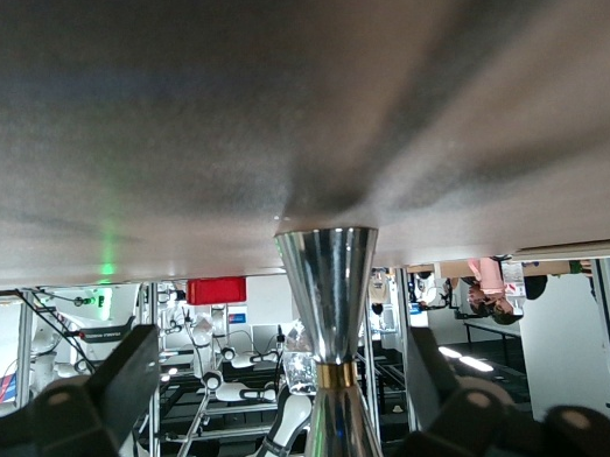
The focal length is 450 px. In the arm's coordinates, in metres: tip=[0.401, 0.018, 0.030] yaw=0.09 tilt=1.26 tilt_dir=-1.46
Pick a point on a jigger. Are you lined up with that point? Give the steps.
Jigger: pixel (327, 261)
Going straight down, the gripper lands at: (273, 247)
Gap right in the image ≈ 0.020 m
Gap up in the image ≈ 0.008 m (measured in the arm's xy plane; from this camera angle, the point appears below the landing spot)
Image right, in the arm's axes = (cos(yaw), sin(yaw)) = (cos(0.09), sin(0.09)) = (0.996, 0.090)
Image up, in the arm's axes = (-sin(yaw), cos(yaw)) = (-0.090, 0.996)
Move = gap right × image right + gap up × image up = 0.020 × (0.996, 0.090) + 0.008 × (-0.090, 0.996) = (0.019, 0.010) m
New position = tip + move = (0.401, 0.018) + (0.019, 0.010) = (0.420, 0.028) m
Length of the move = √(0.019² + 0.010²) = 0.021 m
Lined up (within 0.02 m)? 0.021 ≥ 0.02, so no
